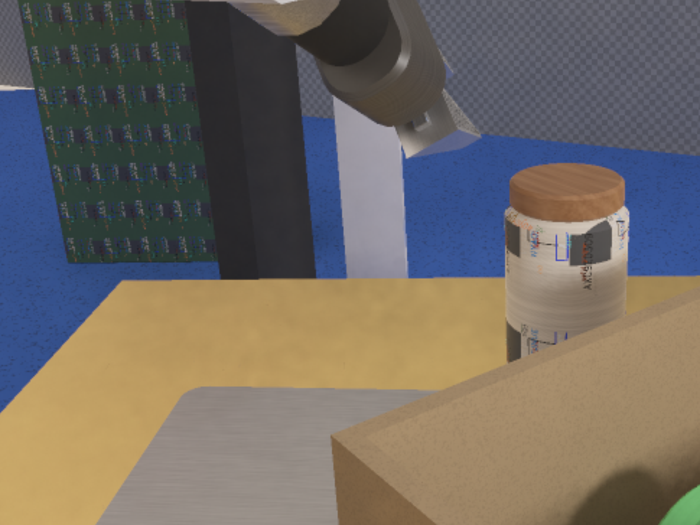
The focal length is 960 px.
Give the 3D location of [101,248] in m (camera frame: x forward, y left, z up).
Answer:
(2.772, 0.692, 0.039)

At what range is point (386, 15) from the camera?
502 millimetres

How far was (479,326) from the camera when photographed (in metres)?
0.651

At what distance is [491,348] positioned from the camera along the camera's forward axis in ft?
2.037

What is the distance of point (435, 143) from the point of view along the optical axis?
0.556 m

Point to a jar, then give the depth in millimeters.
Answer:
(563,254), 507 millimeters

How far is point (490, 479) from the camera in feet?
1.163

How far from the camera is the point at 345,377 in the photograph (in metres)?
0.601

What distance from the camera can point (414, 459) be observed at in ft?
1.086

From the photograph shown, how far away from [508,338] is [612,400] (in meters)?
0.179

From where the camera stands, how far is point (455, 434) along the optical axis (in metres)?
0.338

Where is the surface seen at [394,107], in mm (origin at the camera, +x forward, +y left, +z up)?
(529, -25, 86)
